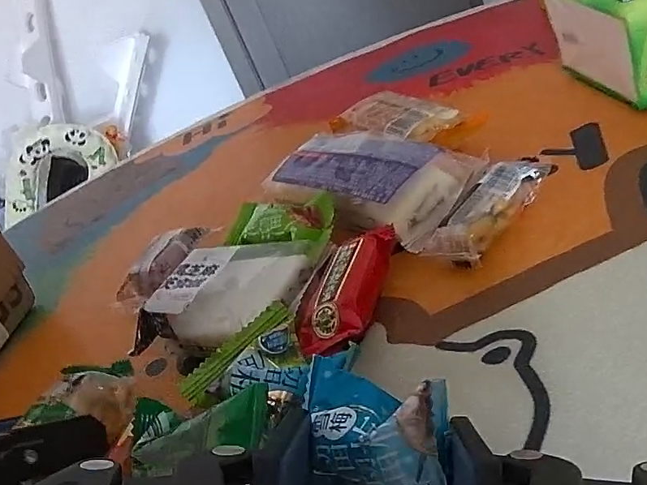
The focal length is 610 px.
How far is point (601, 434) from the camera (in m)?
0.161
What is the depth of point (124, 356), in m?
0.285
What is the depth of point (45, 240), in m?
0.504
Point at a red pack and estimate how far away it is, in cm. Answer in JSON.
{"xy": [339, 305], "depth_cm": 22.0}
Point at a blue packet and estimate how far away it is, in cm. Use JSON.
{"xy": [380, 448], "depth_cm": 12.8}
